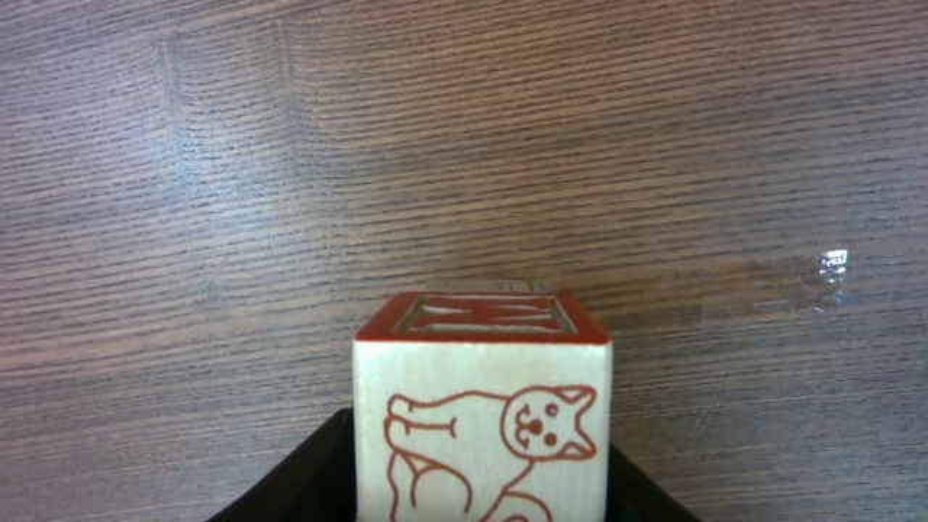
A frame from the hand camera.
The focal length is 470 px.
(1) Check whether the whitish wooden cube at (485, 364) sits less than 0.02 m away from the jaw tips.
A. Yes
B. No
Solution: B. No
